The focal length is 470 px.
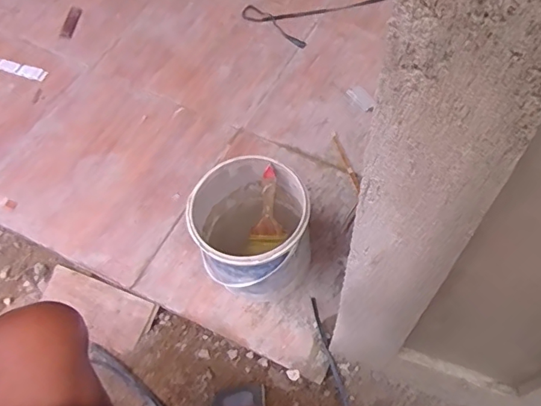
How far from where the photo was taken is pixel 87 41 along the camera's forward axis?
3.784 ft

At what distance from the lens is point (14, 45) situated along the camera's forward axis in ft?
3.753

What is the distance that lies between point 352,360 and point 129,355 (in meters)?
0.380

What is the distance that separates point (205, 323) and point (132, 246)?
207 mm

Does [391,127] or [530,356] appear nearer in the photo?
[391,127]

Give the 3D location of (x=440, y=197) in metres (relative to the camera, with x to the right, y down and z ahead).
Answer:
(0.120, -0.004, 0.322)

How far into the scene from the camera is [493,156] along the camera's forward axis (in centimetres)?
27.1

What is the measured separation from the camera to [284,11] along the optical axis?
46.28 inches

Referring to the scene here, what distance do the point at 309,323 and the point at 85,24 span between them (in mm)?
875

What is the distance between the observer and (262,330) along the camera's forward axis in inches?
31.39

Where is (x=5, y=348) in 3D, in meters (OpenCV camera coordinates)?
(-0.253, 0.141, 0.481)

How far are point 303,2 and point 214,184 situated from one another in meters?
0.659

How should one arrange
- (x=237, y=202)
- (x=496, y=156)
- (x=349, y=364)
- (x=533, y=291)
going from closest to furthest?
(x=496, y=156) → (x=533, y=291) → (x=349, y=364) → (x=237, y=202)

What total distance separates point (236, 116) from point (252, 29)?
259 mm

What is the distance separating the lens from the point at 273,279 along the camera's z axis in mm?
741

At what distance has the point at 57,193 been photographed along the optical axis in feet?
3.164

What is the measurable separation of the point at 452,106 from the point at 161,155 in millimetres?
797

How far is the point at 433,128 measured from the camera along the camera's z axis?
27.2 cm

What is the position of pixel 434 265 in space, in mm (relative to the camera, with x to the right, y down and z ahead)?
(145, 55, 401)

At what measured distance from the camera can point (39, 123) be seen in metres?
1.050

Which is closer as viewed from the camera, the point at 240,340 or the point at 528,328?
the point at 528,328

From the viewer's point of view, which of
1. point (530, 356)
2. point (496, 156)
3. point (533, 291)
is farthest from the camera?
point (530, 356)

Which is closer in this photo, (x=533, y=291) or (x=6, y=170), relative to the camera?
(x=533, y=291)
